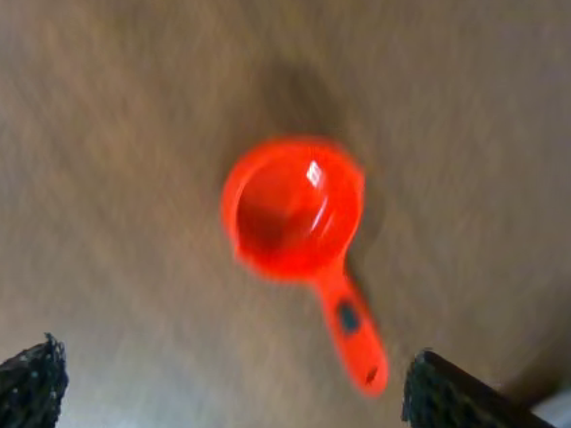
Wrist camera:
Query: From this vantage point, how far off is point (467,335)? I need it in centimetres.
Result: ~25.8 centimetres.
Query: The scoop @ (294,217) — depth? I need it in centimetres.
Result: ~20.4 centimetres.
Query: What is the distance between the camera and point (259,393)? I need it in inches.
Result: ~8.6 inches.
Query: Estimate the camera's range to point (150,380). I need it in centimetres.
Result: ~19.9 centimetres.
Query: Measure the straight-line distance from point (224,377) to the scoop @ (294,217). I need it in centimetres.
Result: ~8.6 centimetres.
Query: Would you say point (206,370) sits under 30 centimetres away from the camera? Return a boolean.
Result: True
